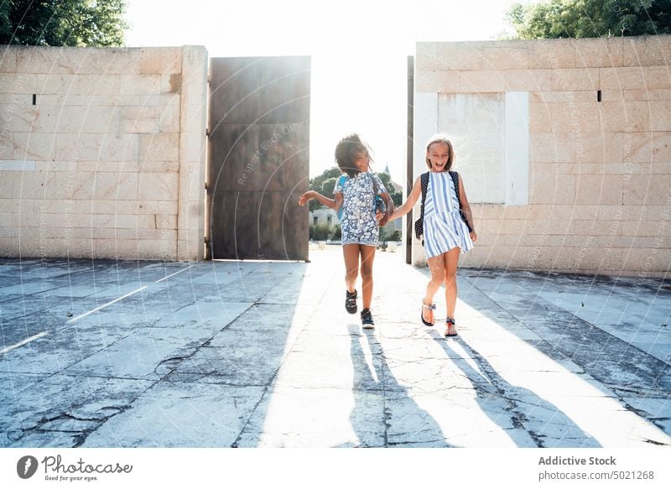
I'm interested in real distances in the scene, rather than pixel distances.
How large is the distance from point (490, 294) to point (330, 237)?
1755 inches

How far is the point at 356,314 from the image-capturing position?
4.30m

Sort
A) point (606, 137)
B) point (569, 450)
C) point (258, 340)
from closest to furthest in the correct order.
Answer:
point (569, 450) < point (258, 340) < point (606, 137)

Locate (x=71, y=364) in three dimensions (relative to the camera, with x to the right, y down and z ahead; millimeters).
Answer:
(-1535, 698, 2689)

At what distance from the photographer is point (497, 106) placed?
25.7 ft

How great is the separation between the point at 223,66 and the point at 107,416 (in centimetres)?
785

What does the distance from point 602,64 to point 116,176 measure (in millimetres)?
8574

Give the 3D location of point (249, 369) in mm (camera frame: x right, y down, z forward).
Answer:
(-492, 715, 2643)

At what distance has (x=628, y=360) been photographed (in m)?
2.90

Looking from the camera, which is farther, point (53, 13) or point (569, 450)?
point (53, 13)

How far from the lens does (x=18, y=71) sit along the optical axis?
8.46 meters

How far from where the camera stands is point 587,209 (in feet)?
25.0

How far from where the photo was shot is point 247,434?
1817mm

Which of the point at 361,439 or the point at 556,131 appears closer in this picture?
the point at 361,439

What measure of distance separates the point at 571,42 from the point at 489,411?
25.2 feet

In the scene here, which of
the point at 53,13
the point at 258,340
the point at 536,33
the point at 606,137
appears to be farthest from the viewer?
the point at 536,33

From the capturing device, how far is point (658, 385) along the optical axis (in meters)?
2.44

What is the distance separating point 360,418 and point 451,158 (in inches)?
97.8

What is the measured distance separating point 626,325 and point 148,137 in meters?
7.75

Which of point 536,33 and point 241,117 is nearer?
point 241,117

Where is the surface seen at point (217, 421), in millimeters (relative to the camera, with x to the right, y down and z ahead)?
(-495, 743, 1939)

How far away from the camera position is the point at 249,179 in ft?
28.1

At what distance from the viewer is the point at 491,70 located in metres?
7.84
